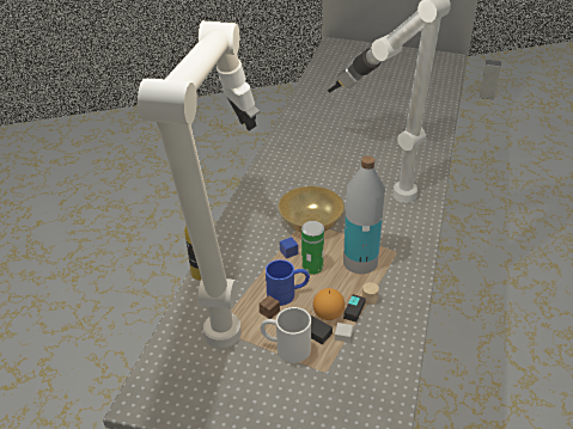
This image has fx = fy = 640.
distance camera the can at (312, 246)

The distance between the lens and the can at (312, 246) is 1.51 meters.

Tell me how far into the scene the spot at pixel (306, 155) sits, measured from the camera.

The z-distance from the camera to the spot at pixel (306, 155) is 1.98 meters.

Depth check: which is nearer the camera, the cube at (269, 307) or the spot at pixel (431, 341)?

When the cube at (269, 307) and the spot at pixel (431, 341) are compared by distance to the camera, the closer is the cube at (269, 307).

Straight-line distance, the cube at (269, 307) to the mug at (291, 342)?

The Euclidean distance from the cube at (269, 307) to the mug at (291, 342) measures 0.14 meters.

